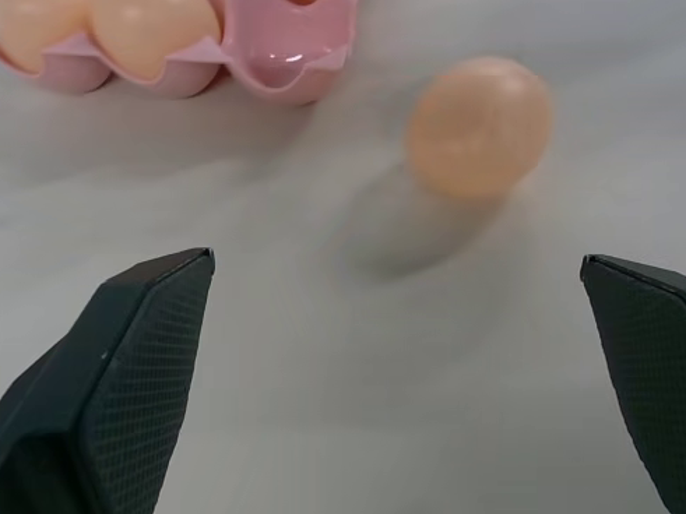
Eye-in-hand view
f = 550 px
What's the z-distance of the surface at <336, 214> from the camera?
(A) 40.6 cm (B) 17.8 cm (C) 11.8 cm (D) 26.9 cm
B
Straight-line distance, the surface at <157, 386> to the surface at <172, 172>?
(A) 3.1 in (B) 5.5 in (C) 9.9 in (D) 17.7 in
B
